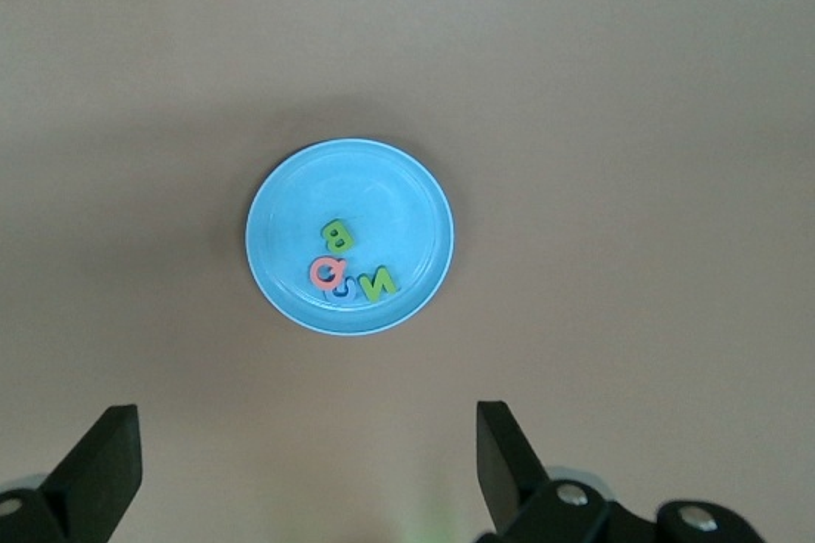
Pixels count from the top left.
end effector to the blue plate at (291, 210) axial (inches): 15.5
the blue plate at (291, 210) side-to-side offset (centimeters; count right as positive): -3.8
